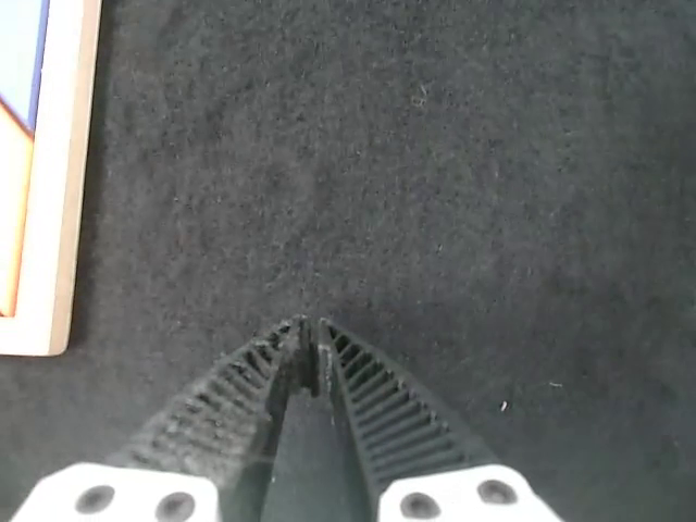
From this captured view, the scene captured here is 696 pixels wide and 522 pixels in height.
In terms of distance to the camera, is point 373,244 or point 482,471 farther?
point 373,244

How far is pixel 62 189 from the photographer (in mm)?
137

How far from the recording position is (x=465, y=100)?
5.41 inches

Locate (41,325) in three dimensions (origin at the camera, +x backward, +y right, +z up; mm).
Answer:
(-134, -81, -20)

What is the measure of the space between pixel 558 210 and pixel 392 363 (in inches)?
2.57

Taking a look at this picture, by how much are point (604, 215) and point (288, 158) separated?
87 mm

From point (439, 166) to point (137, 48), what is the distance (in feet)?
0.31

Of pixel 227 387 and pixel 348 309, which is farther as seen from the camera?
pixel 348 309

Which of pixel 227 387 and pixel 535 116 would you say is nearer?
pixel 227 387

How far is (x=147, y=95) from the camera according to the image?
0.14 meters

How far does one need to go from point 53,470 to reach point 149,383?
0.04m

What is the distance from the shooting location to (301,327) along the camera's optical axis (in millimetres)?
122

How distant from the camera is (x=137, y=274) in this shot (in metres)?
0.14

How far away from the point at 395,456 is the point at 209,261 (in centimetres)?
8.0

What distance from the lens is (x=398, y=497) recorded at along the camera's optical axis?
73mm

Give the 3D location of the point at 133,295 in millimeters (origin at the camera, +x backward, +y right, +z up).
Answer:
(-140, -59, -12)

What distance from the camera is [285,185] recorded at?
0.14 metres

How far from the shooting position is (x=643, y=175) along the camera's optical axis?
132 mm

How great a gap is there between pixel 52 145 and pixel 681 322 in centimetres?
17.6

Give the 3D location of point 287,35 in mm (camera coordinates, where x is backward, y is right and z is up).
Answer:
(-143, -16, 63)

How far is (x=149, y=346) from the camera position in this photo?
0.456 feet
